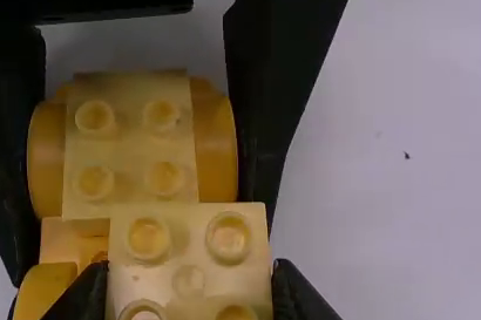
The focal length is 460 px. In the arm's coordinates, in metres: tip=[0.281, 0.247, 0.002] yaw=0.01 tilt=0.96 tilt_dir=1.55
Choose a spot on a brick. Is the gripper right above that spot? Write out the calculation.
Brick: at (188, 285)
Spot straight below the gripper: (192, 288)
Gap right in the image ≈ -0.001 m
Gap up in the image ≈ -0.001 m
Image right, in the arm's axes = (cos(yaw), sin(yaw)) = (cos(0.01), sin(0.01)) = (1.000, 0.010)
Image up, in the arm's axes = (-sin(yaw), cos(yaw)) = (-0.010, 1.000)
Move = gap right * image right + gap up * image up = -0.001 * (1.000, 0.010) + (-0.001) * (-0.010, 1.000) = (-0.001, -0.001) m
Target = tip + move = (0.281, 0.247) + (-0.001, -0.001) = (0.280, 0.246) m
Length of the move = sqrt((-0.001)^2 + (-0.001)^2) = 0.001 m
Lined up (within 0.02 m)? 0.001 < 0.02, so yes
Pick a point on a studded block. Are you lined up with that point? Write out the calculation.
Studded block: at (130, 142)
Spot straight below the gripper: (192, 288)
Gap right in the image ≈ -0.015 m
Gap up in the image ≈ 0.034 m
Image right, in the arm's axes = (cos(yaw), sin(yaw)) = (cos(0.01), sin(0.01)) = (1.000, 0.010)
Image up, in the arm's axes = (-sin(yaw), cos(yaw)) = (-0.010, 1.000)
Move = gap right * image right + gap up * image up = -0.015 * (1.000, 0.010) + 0.034 * (-0.010, 1.000) = (-0.015, 0.034) m
Target = tip + move = (0.281, 0.247) + (-0.015, 0.034) = (0.266, 0.281) m
Length of the move = sqrt((-0.015)^2 + 0.034^2) = 0.037 m
Lined up (within 0.02 m)? 0.037 >= 0.02, so no
